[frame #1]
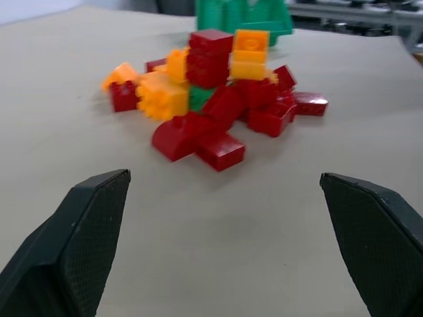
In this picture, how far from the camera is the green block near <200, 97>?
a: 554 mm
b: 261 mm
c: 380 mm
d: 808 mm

b

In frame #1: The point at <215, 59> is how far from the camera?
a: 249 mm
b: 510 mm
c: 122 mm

a

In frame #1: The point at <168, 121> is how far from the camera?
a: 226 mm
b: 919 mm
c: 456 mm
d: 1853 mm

a

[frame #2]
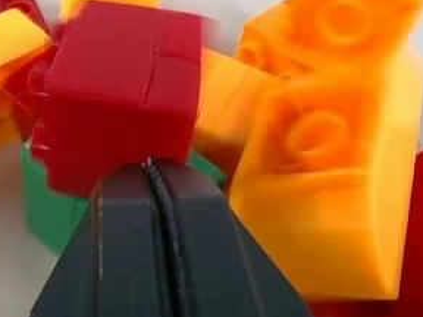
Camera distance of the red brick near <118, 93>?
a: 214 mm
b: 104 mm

b

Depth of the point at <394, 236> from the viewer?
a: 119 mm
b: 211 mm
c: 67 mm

a

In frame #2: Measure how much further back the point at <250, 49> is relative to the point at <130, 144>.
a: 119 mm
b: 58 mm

b

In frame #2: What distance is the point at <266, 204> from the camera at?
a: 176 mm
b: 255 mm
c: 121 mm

c

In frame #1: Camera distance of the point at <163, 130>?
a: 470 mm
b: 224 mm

b

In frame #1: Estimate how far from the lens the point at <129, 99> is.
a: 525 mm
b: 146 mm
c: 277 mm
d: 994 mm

c

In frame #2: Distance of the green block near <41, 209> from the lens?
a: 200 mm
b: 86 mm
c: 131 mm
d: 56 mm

c

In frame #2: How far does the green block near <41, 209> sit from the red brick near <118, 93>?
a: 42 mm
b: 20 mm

a

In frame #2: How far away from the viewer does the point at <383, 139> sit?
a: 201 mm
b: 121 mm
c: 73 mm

b

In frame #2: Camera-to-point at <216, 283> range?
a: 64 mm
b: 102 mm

a

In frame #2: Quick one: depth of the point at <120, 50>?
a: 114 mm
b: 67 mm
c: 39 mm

a

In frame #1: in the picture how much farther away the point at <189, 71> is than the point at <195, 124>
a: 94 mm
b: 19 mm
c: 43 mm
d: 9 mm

c

